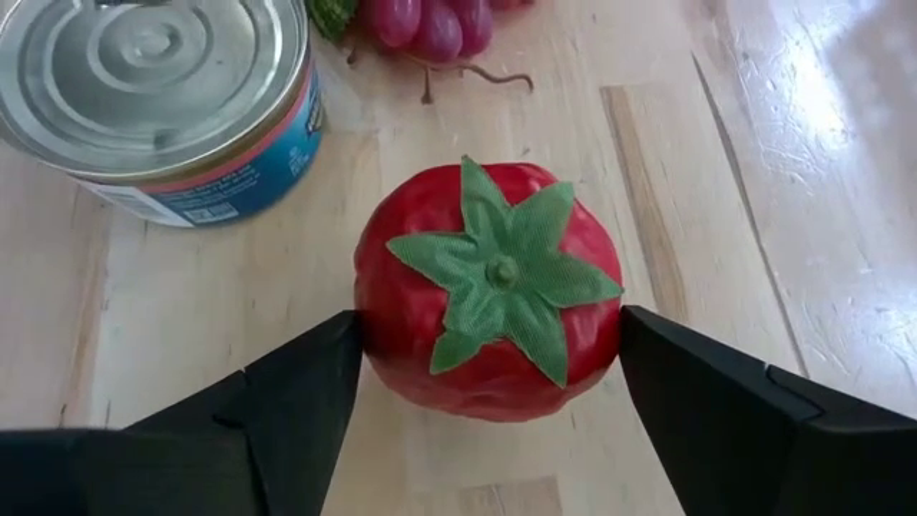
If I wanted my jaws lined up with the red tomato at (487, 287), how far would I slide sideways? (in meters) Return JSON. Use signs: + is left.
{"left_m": 0.004}
